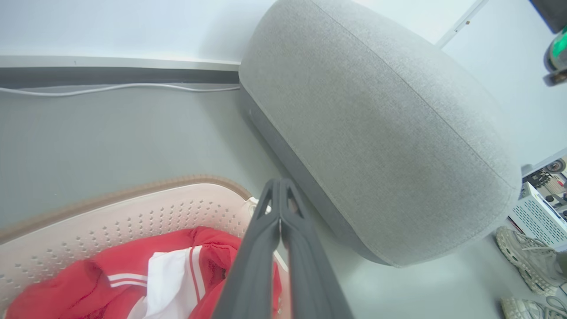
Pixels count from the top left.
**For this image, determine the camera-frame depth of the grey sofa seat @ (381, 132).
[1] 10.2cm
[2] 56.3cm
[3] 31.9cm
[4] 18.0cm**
[3]

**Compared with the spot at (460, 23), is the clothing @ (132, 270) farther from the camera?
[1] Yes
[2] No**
[2]

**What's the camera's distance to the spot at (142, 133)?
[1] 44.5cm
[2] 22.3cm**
[1]

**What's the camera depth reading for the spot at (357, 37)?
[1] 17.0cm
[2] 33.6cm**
[2]

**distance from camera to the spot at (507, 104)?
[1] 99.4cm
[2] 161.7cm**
[1]

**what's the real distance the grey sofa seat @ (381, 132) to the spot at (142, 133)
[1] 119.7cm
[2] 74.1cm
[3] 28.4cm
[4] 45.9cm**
[4]

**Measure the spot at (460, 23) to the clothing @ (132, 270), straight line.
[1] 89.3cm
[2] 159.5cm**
[2]

